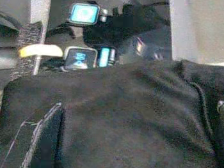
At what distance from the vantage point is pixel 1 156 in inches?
3.05

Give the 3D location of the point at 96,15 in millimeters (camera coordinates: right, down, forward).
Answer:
(-11, -49, 185)

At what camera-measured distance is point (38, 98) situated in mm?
133

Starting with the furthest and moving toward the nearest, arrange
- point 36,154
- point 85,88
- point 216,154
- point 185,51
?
1. point 185,51
2. point 85,88
3. point 216,154
4. point 36,154

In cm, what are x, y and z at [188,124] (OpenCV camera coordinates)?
(3.3, 1.8, 11.6)

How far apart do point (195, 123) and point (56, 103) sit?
0.061 m

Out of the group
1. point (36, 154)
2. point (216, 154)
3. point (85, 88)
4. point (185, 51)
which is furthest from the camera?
point (185, 51)

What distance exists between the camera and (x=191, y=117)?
4.65 inches

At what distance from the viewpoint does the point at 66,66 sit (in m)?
0.163

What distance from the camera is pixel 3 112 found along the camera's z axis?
132 mm

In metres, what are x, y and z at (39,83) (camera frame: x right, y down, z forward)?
(-0.040, 0.000, 0.142)

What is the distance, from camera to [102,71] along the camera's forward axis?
146mm

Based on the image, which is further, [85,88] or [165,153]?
[85,88]

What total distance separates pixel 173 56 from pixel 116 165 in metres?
0.088

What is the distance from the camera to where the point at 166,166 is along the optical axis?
106 mm

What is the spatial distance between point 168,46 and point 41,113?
4.44 inches

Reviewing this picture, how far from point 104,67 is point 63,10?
7.1 cm

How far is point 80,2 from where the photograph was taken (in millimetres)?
204

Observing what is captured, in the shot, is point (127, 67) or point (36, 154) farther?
point (127, 67)

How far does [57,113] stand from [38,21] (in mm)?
105

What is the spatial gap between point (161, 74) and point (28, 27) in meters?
0.106

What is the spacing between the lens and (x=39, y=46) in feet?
0.543

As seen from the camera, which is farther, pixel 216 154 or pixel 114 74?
pixel 114 74
